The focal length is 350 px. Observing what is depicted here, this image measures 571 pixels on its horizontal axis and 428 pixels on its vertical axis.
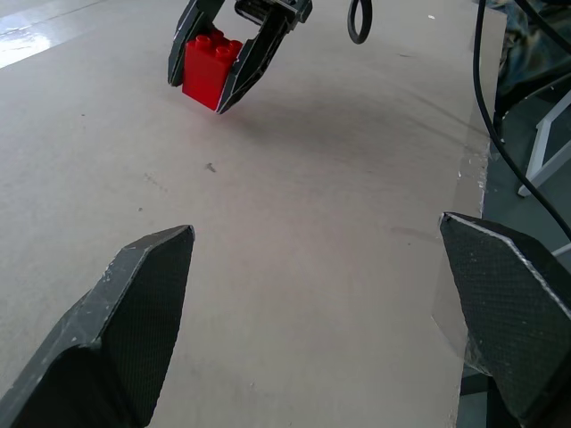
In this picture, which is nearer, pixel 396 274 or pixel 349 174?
pixel 396 274

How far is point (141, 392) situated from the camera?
0.221 ft

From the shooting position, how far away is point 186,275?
0.10 meters

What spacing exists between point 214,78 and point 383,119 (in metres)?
0.15

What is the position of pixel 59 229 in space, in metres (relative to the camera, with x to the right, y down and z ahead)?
(-0.118, 0.008, 0.182)

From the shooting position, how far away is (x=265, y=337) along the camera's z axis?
0.16 metres

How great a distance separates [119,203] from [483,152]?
0.931 ft

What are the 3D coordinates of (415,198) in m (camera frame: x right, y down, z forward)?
(0.090, -0.012, 0.244)

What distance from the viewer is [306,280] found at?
187 millimetres

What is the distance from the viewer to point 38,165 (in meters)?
0.20

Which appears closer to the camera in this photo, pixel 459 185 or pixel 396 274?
pixel 396 274

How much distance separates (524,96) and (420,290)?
950 mm

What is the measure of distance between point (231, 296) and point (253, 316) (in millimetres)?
15

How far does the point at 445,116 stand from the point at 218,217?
238 millimetres

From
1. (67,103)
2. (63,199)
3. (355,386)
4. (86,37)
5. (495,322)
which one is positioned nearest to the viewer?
(495,322)

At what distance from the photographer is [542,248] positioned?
0.232 feet

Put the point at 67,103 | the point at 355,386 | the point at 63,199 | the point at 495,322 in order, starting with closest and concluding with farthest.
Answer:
the point at 495,322
the point at 355,386
the point at 63,199
the point at 67,103

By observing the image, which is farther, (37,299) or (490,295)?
(37,299)

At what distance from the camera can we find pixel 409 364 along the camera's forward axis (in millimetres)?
167

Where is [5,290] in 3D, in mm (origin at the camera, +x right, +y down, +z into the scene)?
(-129, 35, 160)

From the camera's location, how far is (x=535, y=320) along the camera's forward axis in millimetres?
64

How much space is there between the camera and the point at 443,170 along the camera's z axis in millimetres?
270

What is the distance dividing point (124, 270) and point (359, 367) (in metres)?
0.13
